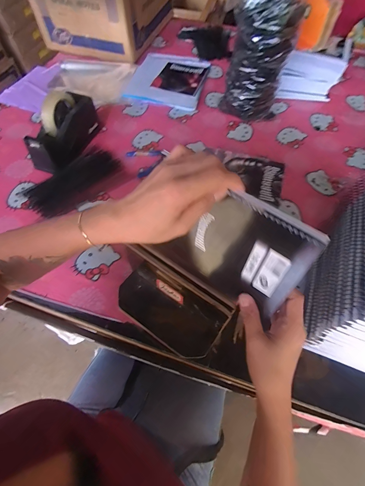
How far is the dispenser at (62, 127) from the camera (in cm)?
64.8
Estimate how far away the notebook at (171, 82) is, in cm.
86.3
